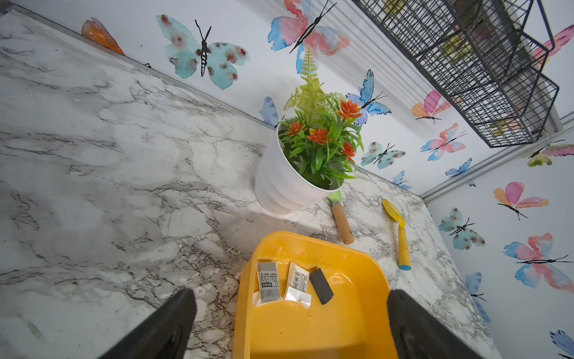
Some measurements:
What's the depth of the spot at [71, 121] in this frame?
25.0 cm

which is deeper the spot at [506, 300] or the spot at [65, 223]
the spot at [506, 300]

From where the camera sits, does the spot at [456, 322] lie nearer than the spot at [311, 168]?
no

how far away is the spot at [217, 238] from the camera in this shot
27.9 cm

